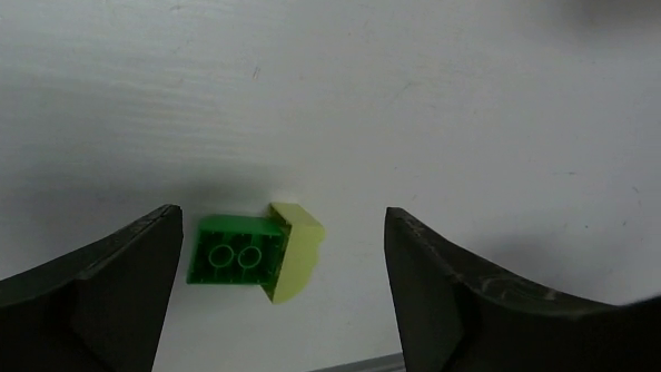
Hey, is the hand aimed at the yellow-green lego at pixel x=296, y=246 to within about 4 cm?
no

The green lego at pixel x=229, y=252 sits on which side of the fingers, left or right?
left

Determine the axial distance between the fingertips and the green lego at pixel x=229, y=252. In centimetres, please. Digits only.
2.8

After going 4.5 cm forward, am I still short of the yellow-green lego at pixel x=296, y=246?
no

